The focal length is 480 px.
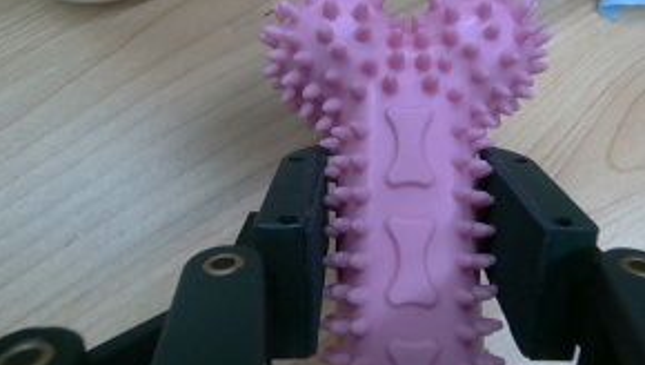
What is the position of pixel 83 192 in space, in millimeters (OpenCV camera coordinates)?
(-72, 3, 152)

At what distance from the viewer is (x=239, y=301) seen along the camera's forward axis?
64mm

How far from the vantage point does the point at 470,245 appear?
83 millimetres

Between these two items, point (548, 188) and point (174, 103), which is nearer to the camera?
point (548, 188)

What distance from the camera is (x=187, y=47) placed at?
16.2 cm

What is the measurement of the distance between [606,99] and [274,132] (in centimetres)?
11.2

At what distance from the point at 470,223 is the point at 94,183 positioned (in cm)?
11.9

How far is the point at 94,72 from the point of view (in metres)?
0.160

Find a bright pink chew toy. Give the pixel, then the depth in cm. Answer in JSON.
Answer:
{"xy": [403, 214], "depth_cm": 8.1}

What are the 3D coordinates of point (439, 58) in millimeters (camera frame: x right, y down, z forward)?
(21, -22, 86)

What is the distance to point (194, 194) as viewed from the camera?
15.1 centimetres

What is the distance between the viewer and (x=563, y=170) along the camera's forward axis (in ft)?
0.493

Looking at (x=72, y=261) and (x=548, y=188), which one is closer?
(x=548, y=188)

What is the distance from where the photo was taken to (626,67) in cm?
15.8

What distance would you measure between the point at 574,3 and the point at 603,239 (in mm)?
84

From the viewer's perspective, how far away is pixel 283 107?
157 mm

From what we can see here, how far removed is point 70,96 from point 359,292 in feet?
0.417
